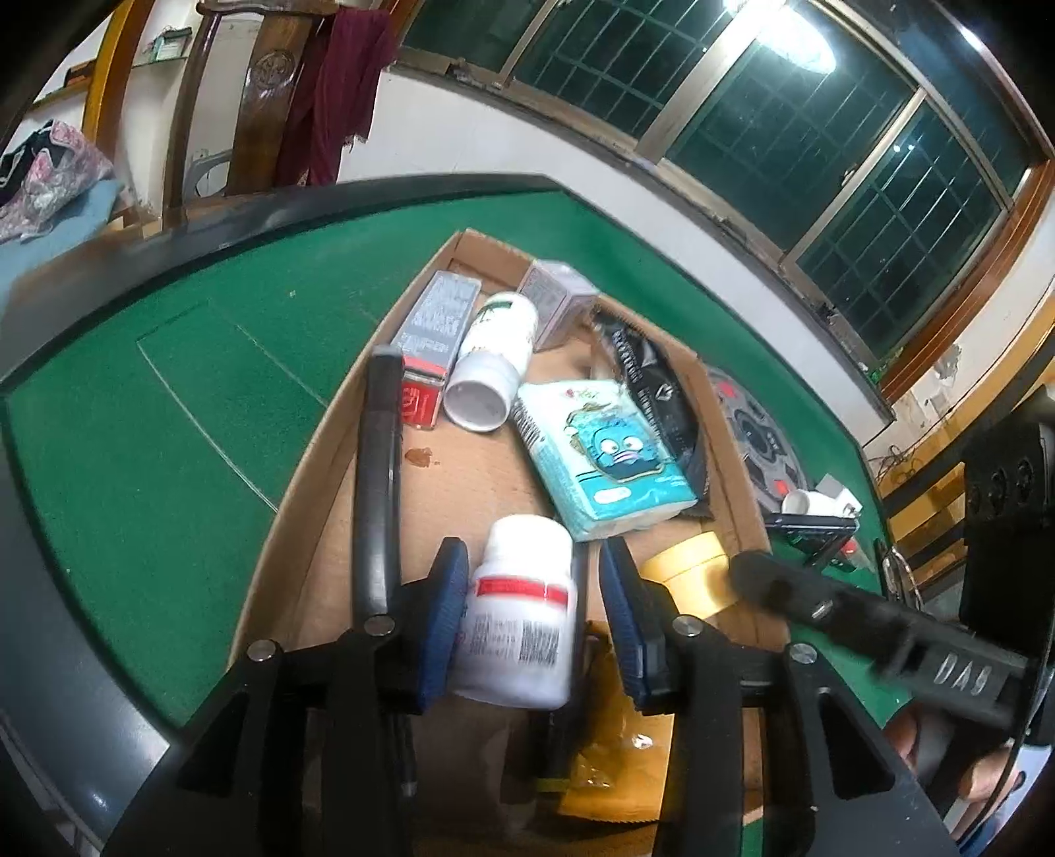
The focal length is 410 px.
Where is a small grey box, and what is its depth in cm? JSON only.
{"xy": [558, 304], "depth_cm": 22.1}
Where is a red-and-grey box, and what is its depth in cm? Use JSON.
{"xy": [429, 343], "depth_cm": 16.1}
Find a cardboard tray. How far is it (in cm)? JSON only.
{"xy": [310, 482], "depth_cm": 10.4}
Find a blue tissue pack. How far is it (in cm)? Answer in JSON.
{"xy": [604, 462], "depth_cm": 15.3}
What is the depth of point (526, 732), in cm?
10.8
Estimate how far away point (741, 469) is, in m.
0.219
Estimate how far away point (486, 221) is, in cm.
36.1
